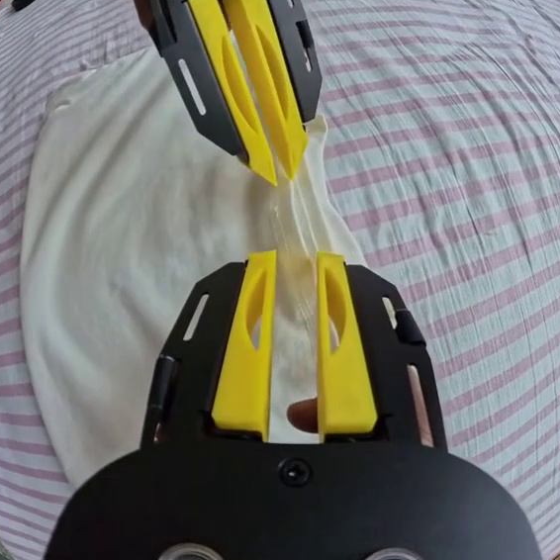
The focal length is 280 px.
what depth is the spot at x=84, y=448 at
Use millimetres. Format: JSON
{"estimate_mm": 194}
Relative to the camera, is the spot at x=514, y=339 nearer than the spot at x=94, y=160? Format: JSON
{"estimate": true}
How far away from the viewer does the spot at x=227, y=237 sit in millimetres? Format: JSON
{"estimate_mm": 213}
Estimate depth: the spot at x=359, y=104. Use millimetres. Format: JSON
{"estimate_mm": 234}
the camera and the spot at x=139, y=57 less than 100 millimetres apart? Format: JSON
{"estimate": false}
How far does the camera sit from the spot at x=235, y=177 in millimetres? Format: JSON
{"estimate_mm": 220}
